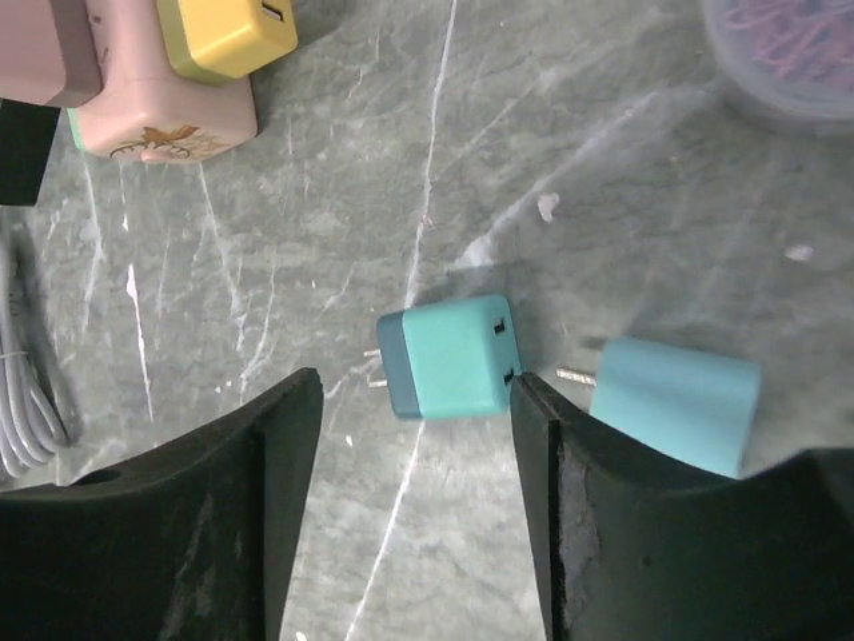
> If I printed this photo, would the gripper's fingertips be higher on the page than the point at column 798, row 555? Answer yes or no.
yes
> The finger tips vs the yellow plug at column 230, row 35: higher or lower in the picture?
lower
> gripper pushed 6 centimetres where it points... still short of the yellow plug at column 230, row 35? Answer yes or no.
yes
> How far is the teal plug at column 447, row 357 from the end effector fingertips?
0.033 metres
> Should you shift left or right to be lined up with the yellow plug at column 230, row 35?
left
